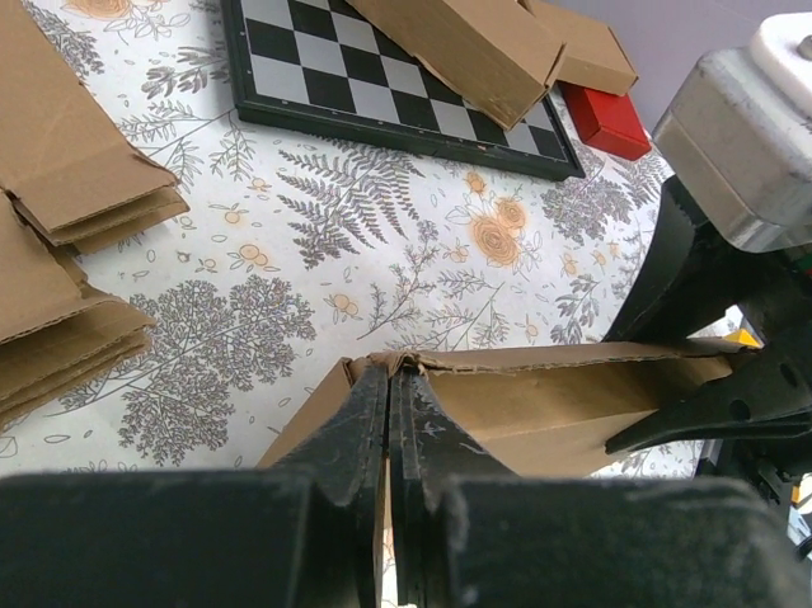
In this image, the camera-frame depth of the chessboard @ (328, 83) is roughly 38 cm.
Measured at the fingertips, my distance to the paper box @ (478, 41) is 36 cm.
